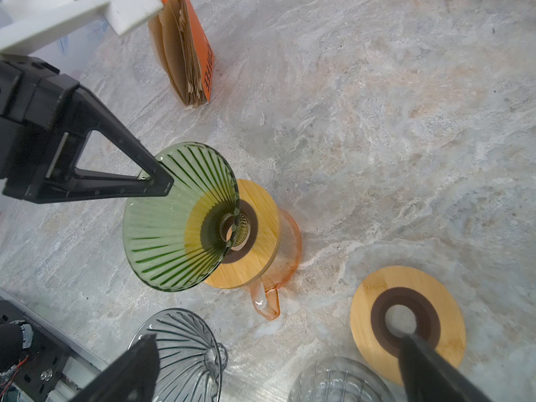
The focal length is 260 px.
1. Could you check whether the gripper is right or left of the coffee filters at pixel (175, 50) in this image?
right
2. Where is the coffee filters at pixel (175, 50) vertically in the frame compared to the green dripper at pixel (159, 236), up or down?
up
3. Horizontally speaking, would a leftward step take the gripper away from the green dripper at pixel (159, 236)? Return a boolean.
false
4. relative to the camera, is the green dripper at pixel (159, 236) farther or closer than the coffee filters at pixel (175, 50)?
closer
